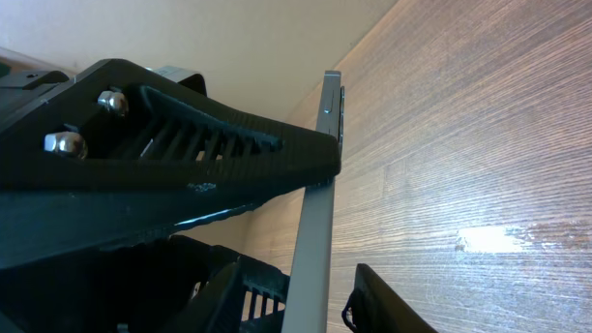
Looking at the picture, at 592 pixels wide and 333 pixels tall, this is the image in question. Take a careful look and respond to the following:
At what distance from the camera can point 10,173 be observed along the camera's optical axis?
5.5 centimetres

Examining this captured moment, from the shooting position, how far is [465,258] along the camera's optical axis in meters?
0.246

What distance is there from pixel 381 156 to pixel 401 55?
0.478 ft

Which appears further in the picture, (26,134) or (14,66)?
(14,66)

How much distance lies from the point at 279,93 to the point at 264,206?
290 millimetres

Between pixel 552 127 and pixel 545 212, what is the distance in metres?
0.061

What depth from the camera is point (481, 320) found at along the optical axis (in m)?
0.220

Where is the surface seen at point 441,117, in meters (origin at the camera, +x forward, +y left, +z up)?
(0.320, -0.150, 0.050)

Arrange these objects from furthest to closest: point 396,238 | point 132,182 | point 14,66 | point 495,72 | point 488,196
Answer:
point 14,66 → point 396,238 → point 495,72 → point 488,196 → point 132,182

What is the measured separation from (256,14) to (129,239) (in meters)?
0.573

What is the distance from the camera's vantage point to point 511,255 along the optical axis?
0.705ft

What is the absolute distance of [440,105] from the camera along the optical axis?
0.327 m

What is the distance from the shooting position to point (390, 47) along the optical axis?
46.3 centimetres

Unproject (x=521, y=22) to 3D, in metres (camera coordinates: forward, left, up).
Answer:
(0.265, -0.194, 0.124)

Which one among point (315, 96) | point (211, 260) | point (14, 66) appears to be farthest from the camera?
point (14, 66)

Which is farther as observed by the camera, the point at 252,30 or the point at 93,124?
the point at 252,30

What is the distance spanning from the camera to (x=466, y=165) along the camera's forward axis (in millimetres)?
273

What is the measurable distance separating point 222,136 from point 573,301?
21.7 centimetres

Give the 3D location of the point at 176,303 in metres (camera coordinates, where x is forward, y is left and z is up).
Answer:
(0.127, 0.048, -0.055)

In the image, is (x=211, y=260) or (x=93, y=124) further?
(x=211, y=260)

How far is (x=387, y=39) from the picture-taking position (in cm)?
47.8

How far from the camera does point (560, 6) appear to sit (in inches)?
9.31

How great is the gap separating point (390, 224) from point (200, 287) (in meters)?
0.253
